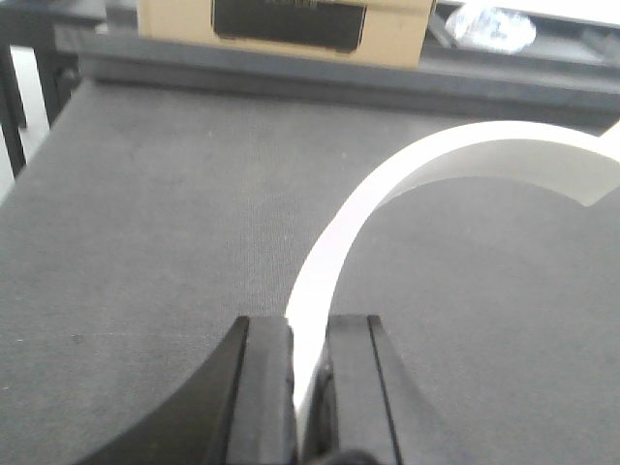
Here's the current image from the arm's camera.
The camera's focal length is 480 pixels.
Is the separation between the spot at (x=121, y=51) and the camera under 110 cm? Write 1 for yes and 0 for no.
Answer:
1
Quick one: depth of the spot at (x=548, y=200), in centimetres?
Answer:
70 cm
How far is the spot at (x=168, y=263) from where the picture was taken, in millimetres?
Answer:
497 mm
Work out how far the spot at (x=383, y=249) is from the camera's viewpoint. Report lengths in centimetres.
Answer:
56 cm
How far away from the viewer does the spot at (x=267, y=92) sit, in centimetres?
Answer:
85 cm
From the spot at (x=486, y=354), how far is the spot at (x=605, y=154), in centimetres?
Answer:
35 cm
